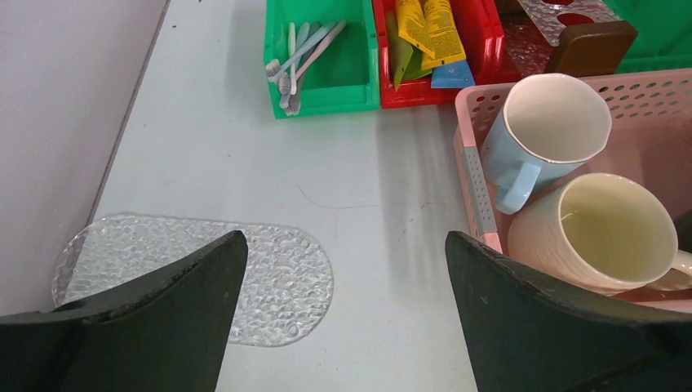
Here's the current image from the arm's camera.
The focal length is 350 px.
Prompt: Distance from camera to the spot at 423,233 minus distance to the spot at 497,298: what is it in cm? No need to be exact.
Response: 27 cm

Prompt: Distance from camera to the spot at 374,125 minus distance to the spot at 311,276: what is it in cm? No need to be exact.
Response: 7 cm

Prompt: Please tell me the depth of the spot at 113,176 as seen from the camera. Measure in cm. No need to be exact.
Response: 41 cm

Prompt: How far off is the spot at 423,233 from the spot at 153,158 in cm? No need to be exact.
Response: 33 cm

